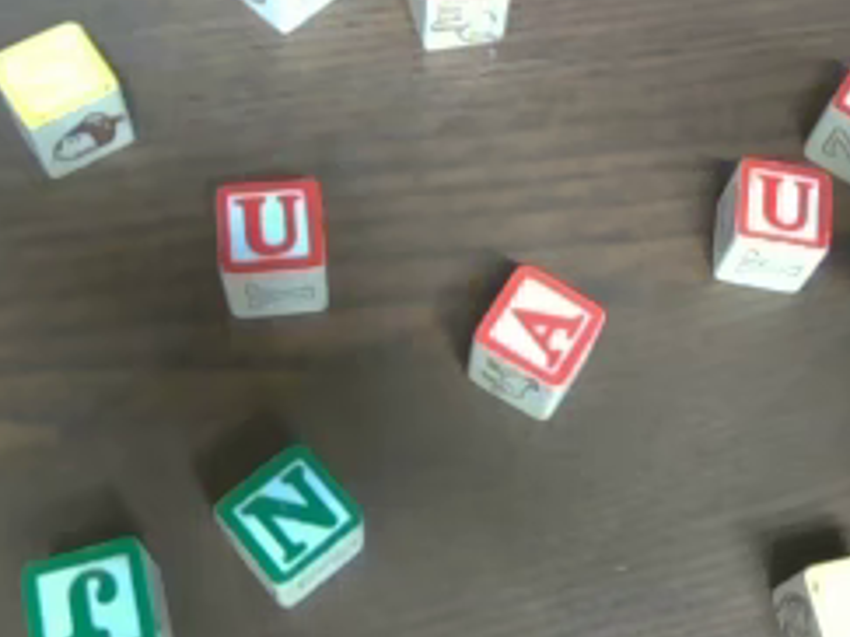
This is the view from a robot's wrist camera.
If the green block seen at [288, 516] were knocked straight sideways toward the closer of the photo's left and right edges, which edge would it head for, right or left?
=> Left.
On a mirror-reversed display of this view, which side of the green block seen at [288, 516] would the yellow-topped block seen at [54, 75] show up on, right or left?
=> Right.
